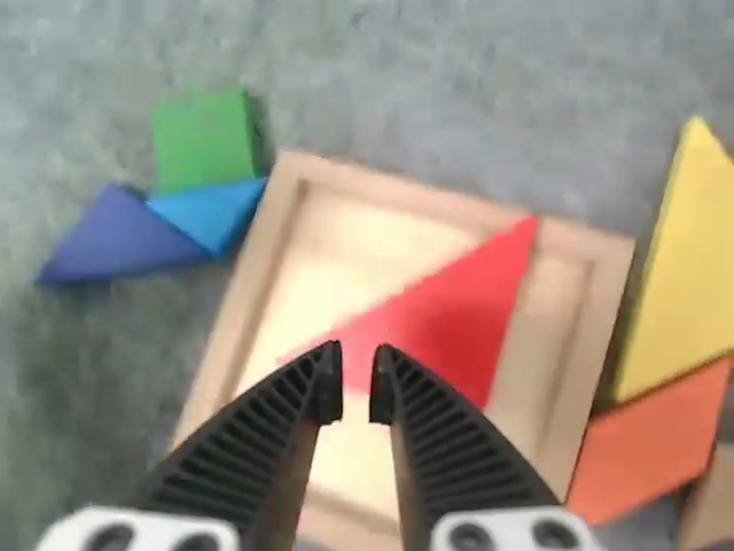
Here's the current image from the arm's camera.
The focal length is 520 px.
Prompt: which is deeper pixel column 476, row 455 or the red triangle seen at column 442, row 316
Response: The red triangle seen at column 442, row 316

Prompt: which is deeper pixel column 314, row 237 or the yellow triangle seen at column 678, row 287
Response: Pixel column 314, row 237

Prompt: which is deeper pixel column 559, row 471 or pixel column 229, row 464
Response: Pixel column 559, row 471

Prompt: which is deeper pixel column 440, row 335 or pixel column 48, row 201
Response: Pixel column 48, row 201

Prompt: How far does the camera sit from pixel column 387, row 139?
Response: 7.3in

